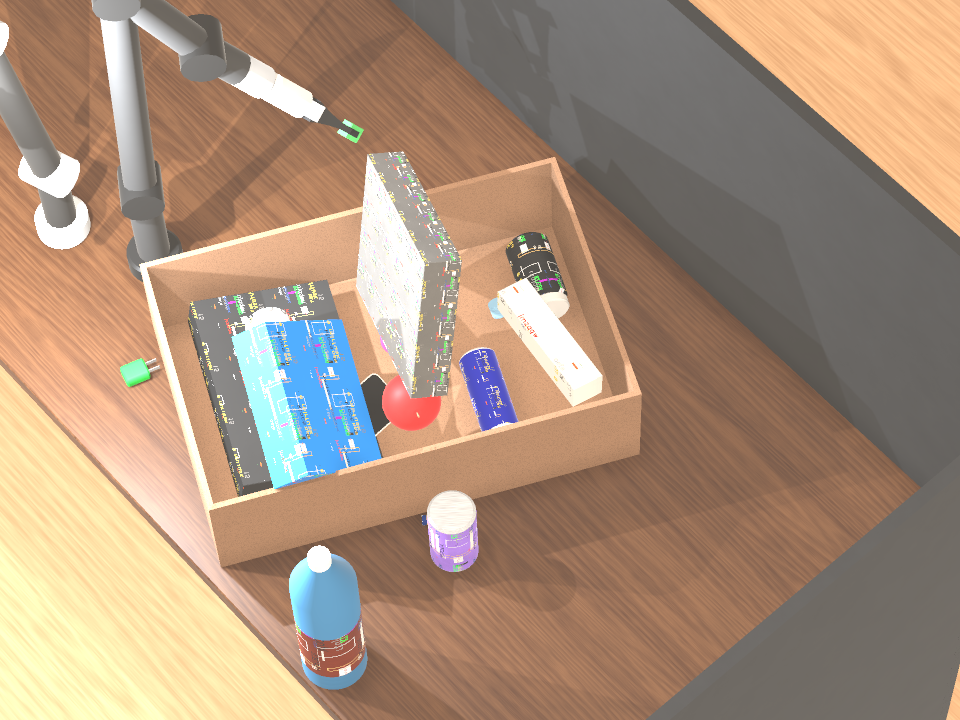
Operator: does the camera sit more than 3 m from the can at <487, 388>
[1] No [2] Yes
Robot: 2
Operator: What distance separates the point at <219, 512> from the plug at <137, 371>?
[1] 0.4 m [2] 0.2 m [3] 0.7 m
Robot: 1
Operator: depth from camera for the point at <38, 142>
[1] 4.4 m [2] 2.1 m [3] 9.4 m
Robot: 1
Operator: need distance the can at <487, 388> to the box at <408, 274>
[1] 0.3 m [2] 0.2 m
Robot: 1
